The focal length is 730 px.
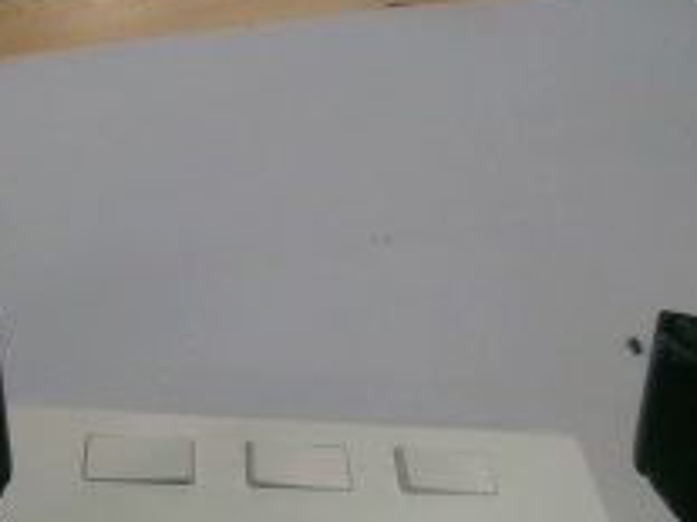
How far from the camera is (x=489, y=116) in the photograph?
41.6 cm

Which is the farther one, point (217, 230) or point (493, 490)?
point (217, 230)

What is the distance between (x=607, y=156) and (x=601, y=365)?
0.511ft

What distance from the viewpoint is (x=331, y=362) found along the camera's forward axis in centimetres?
26.5

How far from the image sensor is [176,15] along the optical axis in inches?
17.78

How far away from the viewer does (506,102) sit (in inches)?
17.03

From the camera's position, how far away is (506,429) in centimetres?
26.5

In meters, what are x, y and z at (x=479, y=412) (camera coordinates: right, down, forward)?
(0.046, 0.054, 0.267)

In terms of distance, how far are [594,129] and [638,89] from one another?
0.07 meters

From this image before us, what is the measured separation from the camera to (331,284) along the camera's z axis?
0.29 meters

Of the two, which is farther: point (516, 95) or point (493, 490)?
point (516, 95)

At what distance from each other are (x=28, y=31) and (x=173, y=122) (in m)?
0.13

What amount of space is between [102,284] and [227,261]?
0.165 ft

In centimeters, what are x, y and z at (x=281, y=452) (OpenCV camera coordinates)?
(-1.9, 5.4, 20.4)

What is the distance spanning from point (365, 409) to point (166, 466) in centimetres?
8.5

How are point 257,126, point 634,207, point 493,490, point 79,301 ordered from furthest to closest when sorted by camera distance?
point 634,207, point 257,126, point 79,301, point 493,490

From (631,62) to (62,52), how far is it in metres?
0.36

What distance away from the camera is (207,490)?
0.19m

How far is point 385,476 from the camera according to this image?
0.686ft

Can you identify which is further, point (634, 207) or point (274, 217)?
point (634, 207)

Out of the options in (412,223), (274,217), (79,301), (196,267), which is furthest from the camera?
(412,223)

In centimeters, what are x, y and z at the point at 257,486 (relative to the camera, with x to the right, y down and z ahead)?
(-2.5, 6.2, 19.5)

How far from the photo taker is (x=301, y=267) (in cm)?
29.6
